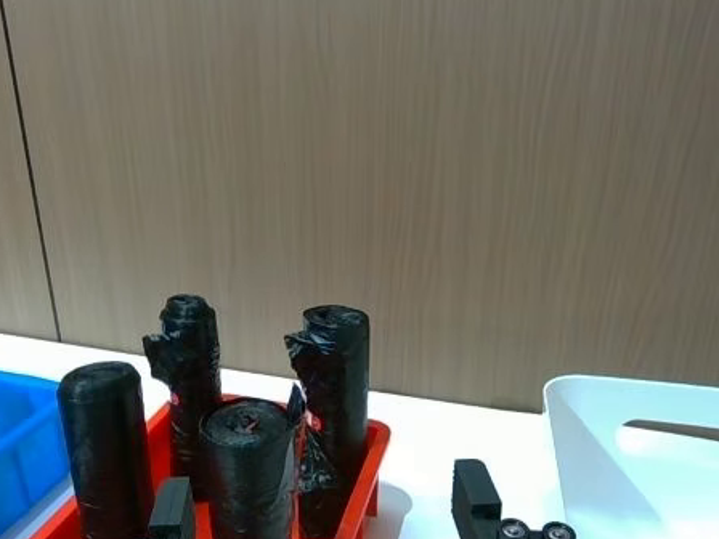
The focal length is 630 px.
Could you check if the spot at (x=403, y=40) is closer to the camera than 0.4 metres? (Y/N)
N
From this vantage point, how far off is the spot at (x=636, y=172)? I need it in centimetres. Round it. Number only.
53
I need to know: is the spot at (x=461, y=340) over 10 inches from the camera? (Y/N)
Y
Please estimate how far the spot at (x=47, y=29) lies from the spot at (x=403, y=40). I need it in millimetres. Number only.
357
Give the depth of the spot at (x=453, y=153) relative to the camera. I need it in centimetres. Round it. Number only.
56
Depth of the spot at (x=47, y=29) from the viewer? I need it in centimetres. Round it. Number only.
61
